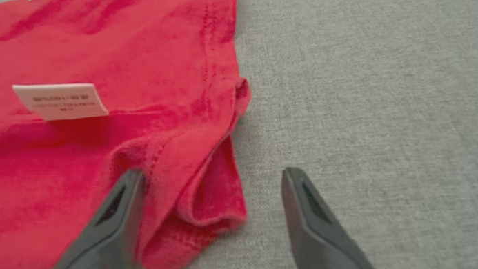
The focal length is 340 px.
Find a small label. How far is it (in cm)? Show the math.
Position in the image: (62, 102)
Edges: (23, 103), (100, 101)
Size in the image = √((100 - 23)² + (103 - 101)²) = 77 px
Actual size ≈ 2.9 cm
Depth = focal length · actual size / size in the image = 340 · 2.9 / 77 = 12.8 cm
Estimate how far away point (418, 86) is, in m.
0.149
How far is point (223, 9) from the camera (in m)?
0.200
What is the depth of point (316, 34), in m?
0.187
